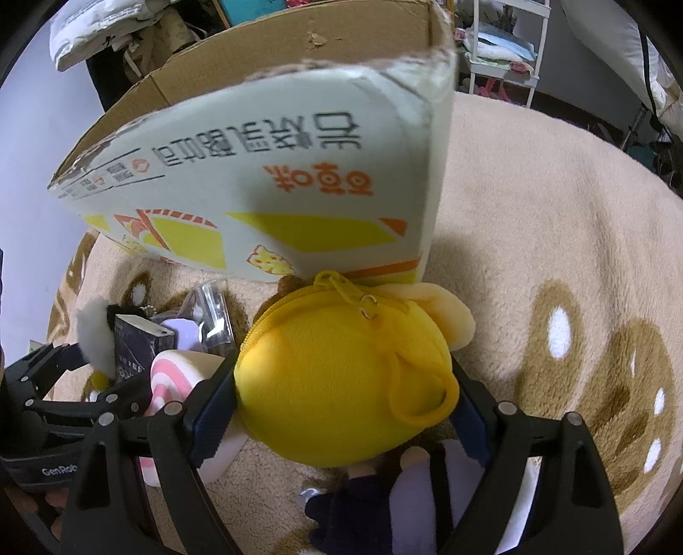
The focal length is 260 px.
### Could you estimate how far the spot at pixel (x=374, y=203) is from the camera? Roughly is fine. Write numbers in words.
six centimetres

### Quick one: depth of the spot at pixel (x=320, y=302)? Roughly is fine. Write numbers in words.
nine centimetres

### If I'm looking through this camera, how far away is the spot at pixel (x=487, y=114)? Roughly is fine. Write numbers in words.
eighteen centimetres

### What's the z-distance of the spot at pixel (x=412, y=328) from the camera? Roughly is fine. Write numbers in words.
eight centimetres

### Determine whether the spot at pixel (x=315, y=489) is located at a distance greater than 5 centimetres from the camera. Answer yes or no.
yes

